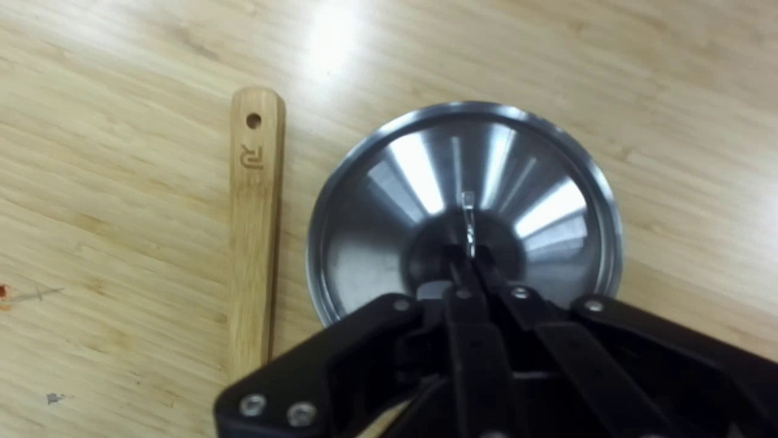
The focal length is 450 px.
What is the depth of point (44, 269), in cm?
24.8
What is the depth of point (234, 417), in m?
0.08
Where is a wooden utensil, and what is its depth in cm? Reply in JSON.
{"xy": [258, 104], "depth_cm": 22.1}
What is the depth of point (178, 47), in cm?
22.9
